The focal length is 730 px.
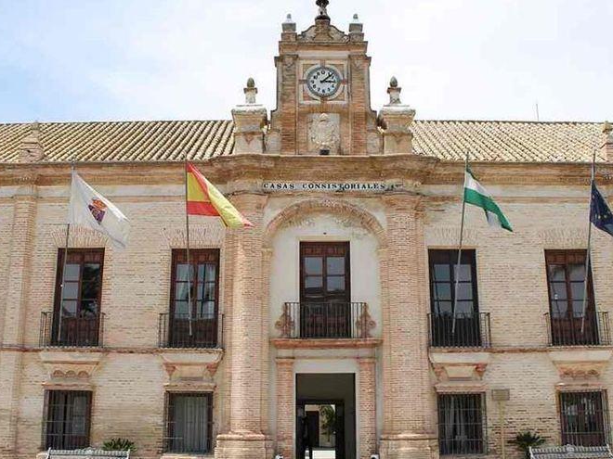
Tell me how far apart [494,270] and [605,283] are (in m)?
2.62

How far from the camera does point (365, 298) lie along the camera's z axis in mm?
16387

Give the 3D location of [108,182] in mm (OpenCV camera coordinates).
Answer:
(-4698, -1123, 17200)

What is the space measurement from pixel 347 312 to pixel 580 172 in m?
6.52

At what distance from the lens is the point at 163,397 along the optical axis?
16.0m

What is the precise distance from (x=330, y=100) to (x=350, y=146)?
1.28 meters

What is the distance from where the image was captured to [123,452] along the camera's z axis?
1530cm

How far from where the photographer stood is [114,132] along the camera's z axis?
20.7 m

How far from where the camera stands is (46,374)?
1620 centimetres

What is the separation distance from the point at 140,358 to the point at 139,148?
18.4 ft

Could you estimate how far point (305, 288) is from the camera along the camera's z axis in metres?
16.6

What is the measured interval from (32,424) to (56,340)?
1.87m

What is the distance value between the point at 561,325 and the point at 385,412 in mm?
4574

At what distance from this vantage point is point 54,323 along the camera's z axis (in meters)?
16.5

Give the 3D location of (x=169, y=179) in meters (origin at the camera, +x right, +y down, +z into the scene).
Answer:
(-3.23, -1.18, 17.10)

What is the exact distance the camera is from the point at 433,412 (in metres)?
15.8

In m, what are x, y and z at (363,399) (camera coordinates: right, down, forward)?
(1.24, 3.69, 15.75)

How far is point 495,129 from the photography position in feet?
69.5
